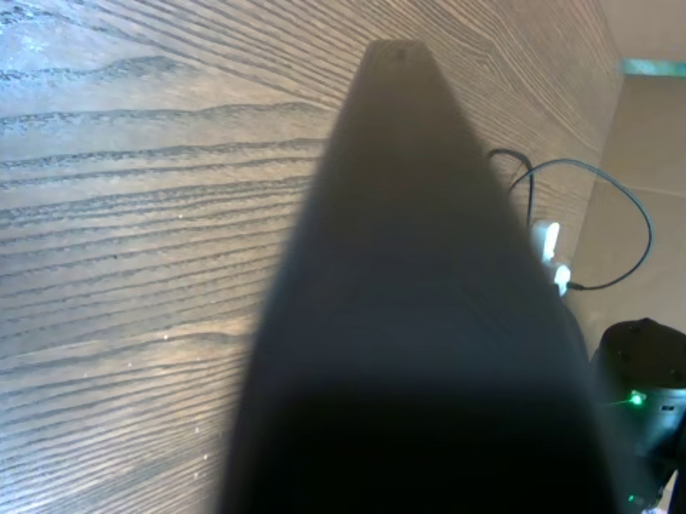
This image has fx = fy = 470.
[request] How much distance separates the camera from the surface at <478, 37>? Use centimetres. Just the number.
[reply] 38.1
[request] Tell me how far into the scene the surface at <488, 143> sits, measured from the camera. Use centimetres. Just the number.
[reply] 45.5
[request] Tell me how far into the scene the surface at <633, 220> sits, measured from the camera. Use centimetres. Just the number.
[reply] 89.8
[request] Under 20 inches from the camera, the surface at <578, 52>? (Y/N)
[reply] N
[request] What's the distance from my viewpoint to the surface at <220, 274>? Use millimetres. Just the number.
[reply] 238
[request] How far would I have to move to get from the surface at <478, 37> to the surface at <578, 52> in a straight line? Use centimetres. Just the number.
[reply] 31.4
